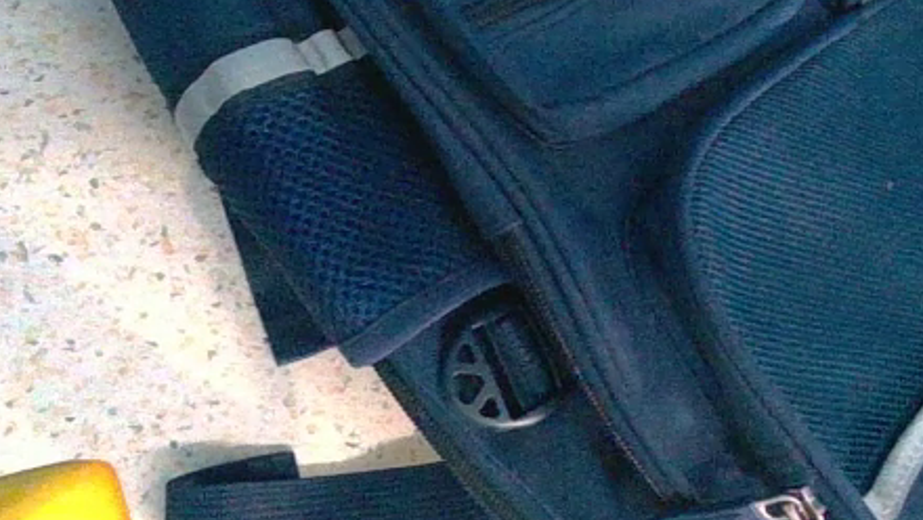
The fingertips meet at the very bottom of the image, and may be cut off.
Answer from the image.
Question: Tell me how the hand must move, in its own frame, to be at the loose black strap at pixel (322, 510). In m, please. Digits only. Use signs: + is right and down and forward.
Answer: (-0.065, 0.123, 0.114)

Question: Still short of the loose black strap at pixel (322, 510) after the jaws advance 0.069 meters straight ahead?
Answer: Yes.

